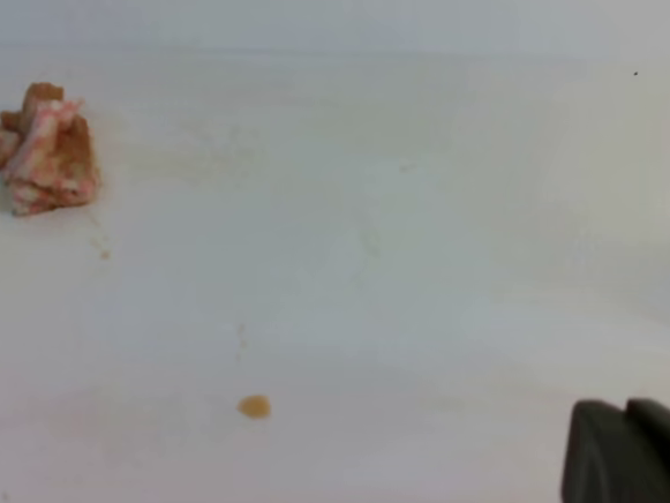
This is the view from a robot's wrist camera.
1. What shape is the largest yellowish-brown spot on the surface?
It is roughly oval.
2. depth of pixel [202, 0]
Round it.
55 cm
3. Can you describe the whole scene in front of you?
I'm looking at a pale, whitish surface that is mostly bare, with some faint stains and a few small yellowish-brown spots. A crumpled reddish, white and brown item sits near the upper left. Part of a dark gripper shows in the lower right corner.
4. Of pixel [480, 105] and the rag near [40, 145], which sits deeper in the scene?
Pixel [480, 105]
5. What distance is pixel [345, 470] from the camera at? Round it.
29 cm
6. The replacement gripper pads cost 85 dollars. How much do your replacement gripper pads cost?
They cost 85 dollars.
7. What is the depth value of pixel [143, 306]? Round it.
35 cm
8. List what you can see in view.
I can see a crumpled reddish and brown item, a pale surface with yellowish-brown spots, and dark gripper tips.
